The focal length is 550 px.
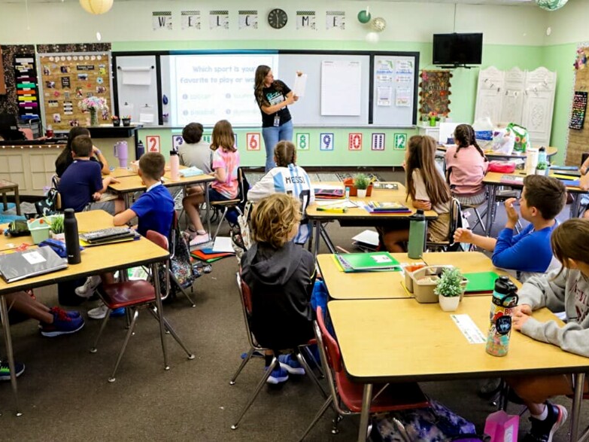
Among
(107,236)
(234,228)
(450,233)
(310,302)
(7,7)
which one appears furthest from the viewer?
(7,7)

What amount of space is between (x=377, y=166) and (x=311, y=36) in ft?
7.92

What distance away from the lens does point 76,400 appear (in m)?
2.86

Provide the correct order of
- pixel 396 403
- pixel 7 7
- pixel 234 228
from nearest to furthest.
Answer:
pixel 396 403, pixel 234 228, pixel 7 7

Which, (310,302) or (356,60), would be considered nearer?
(310,302)

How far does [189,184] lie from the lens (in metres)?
5.18

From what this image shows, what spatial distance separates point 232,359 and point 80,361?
90 cm

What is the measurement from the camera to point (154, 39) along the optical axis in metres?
8.64

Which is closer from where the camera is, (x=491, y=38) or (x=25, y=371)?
(x=25, y=371)

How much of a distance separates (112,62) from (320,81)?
3333 mm

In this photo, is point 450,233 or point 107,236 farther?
point 450,233

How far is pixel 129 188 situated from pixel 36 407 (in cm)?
232

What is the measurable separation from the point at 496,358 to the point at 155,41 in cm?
807

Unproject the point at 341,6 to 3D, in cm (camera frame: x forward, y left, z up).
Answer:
(868, -75, 340)

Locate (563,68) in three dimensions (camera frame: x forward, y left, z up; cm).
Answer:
(865, -424, 239)

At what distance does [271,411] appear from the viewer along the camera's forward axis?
2.76m

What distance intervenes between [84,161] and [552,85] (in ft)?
24.7

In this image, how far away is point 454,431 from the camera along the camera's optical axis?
2129 mm

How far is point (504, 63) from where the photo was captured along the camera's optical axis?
9220 millimetres

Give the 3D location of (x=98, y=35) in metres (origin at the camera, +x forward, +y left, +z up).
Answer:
(8.55, 3.08, 2.90)

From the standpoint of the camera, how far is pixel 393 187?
476cm

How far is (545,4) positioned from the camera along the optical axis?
5562 mm

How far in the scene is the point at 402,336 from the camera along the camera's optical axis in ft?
6.60
